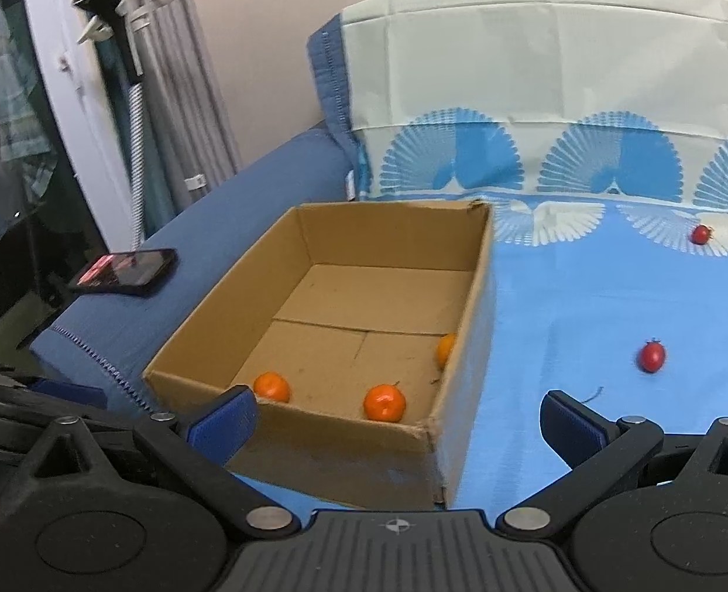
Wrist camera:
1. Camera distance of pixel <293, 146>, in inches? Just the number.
32.0
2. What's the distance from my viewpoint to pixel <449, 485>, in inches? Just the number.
12.9
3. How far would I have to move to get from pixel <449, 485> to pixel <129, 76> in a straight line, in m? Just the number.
0.928
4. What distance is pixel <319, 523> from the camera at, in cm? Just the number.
5.7
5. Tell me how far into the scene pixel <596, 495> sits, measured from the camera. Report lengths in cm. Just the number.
6.0
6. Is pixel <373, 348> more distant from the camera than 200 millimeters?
yes
